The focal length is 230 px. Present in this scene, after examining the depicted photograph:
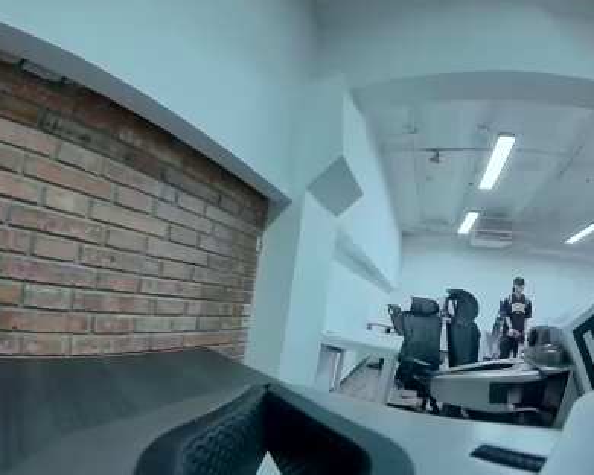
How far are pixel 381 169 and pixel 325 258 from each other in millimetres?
2443

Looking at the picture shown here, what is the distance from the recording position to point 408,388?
1.59 metres

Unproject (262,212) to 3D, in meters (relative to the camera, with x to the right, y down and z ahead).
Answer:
(-0.158, -0.120, 1.081)

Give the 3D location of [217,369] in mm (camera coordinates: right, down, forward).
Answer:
(-224, 379, 567)

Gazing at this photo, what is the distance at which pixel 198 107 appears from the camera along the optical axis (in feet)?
1.97

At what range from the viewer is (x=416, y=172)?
11.626ft

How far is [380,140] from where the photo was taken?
2.95 m

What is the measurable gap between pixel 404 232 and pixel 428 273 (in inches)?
43.59

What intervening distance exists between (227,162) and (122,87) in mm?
407

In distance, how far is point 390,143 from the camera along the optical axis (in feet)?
9.74

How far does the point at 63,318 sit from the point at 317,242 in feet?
3.40

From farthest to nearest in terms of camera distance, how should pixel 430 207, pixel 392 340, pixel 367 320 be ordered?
1. pixel 430 207
2. pixel 367 320
3. pixel 392 340

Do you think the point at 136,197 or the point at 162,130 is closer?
the point at 136,197

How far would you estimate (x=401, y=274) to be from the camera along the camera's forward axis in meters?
5.09

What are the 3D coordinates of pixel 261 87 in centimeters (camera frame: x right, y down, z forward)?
(-12.4, -61.0, 86.7)

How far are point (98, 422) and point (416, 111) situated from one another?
10.354 ft

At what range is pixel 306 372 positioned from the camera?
1066 mm

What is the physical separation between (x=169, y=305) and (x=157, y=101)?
0.59m

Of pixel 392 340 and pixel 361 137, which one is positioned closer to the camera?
pixel 361 137

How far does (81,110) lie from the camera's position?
410mm

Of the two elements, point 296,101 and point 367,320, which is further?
point 367,320

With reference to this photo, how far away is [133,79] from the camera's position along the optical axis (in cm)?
42.0

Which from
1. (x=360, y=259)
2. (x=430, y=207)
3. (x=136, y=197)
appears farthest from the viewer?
(x=430, y=207)
